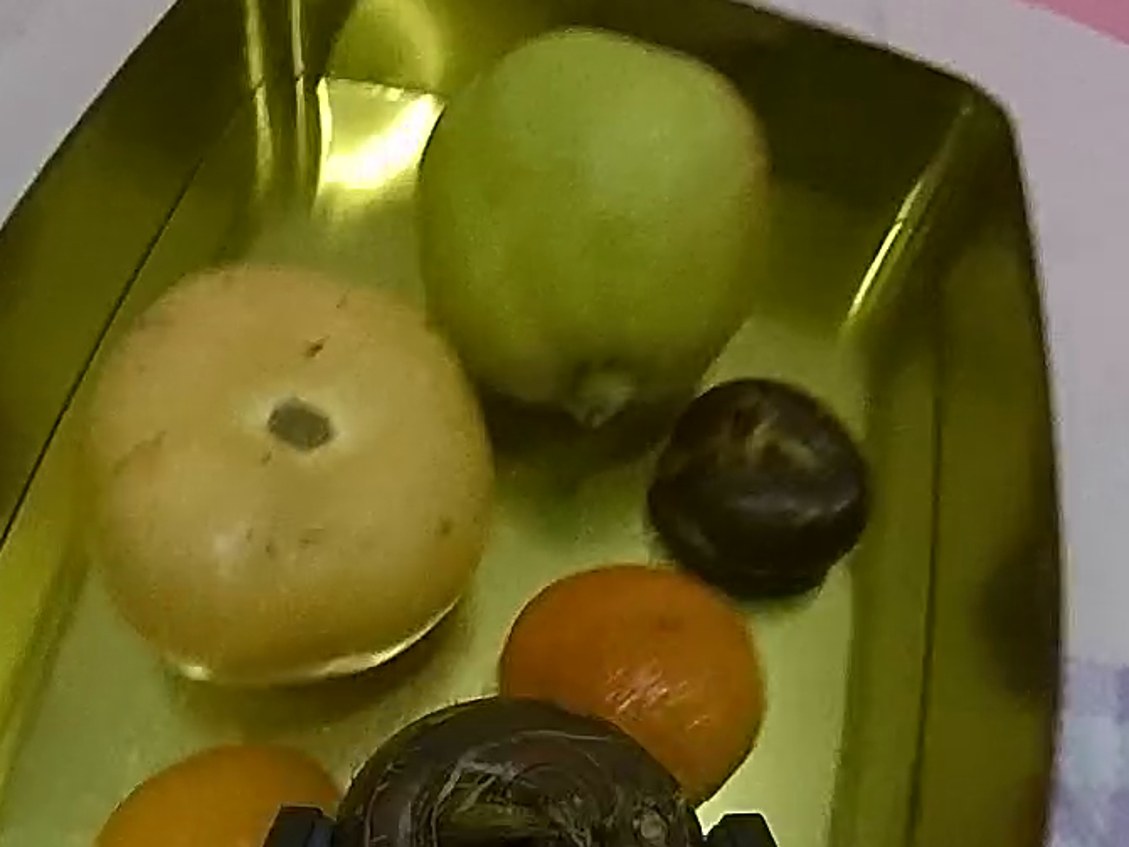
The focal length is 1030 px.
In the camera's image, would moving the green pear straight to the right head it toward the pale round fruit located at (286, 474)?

No.

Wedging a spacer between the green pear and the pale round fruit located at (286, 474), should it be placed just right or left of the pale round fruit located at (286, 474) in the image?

Right.

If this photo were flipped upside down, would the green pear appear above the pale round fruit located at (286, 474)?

No.

